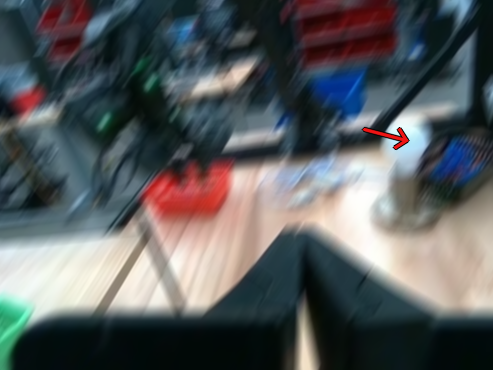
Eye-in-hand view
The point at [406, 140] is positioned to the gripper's right.
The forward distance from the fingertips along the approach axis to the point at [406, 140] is 0.368m.
